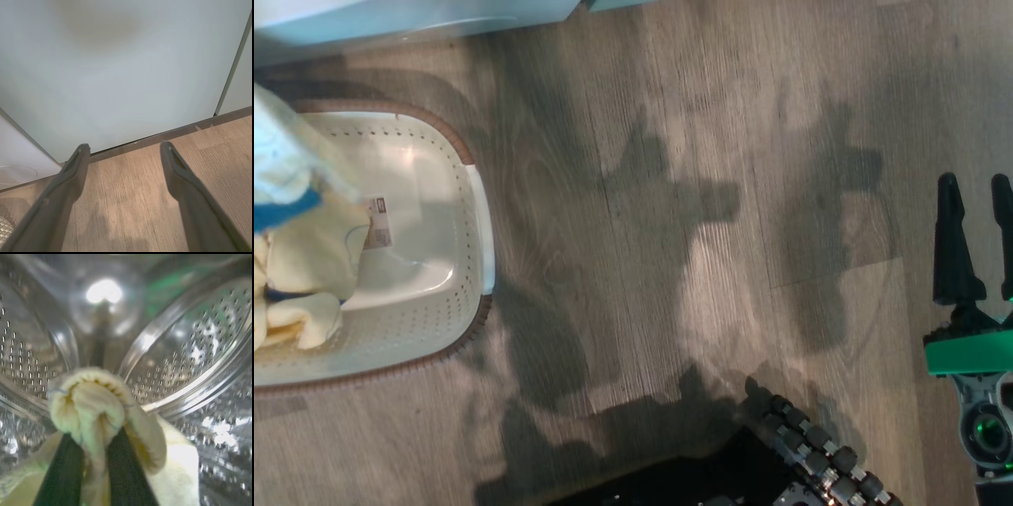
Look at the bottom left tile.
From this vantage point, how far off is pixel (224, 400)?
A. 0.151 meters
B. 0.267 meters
B
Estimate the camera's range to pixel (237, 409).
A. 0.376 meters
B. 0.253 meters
B
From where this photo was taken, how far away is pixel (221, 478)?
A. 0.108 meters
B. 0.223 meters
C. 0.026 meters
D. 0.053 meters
B
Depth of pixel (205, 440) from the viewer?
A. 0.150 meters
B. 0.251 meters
B
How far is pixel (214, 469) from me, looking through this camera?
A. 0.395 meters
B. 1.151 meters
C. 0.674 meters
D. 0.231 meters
D
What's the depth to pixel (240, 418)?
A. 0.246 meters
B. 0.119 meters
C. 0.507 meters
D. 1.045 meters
A
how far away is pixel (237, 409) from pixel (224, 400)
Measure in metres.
0.020 meters
